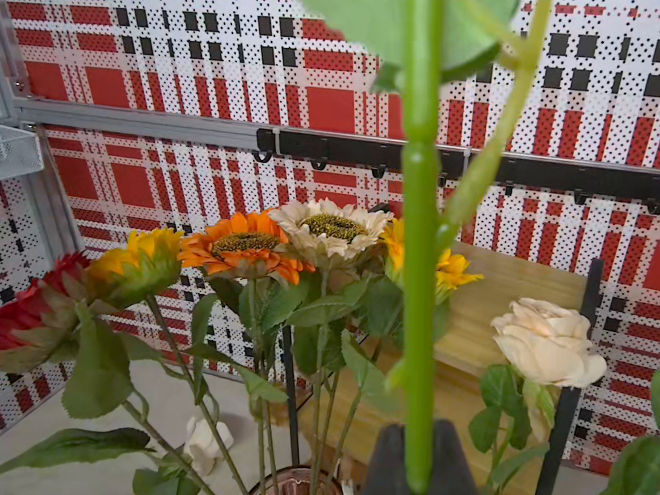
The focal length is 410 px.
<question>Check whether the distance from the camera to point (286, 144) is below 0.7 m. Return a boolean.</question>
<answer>true</answer>
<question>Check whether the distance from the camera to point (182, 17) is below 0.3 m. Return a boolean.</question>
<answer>false</answer>
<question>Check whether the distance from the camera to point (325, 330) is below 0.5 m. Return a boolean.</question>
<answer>true</answer>
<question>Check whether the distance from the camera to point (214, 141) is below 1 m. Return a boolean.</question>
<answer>true</answer>
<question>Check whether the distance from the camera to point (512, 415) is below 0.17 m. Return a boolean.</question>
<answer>false</answer>
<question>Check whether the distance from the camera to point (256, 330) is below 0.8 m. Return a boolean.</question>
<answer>true</answer>
